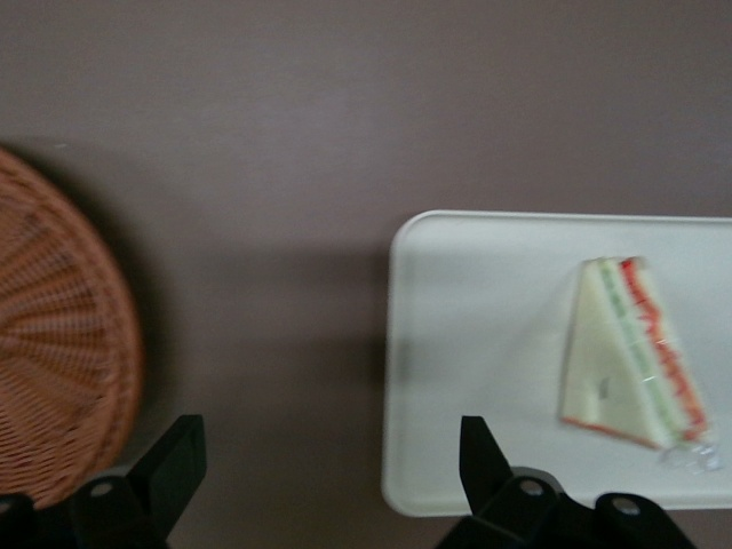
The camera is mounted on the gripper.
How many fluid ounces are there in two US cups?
Two US cups hold 16 US fluid ounces.
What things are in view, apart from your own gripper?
A wicker basket, a white tray and a sandwich wedge.
Estimate how much forward motion is left before the fingertips draw even with the tray @ <480, 321>. Answer in a sentence.
Looking down the gripper's axis, the fingertips are behind the tray @ <480, 321> by 19.8 cm.
The gripper tips — how far from the basket @ <57, 344>? Answer in a sentence.
The Euclidean distance from the gripper fingertips to the basket @ <57, 344> is 27.6 cm.
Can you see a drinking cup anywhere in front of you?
No, there is no drinking cup in view.
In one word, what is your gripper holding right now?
Nothing
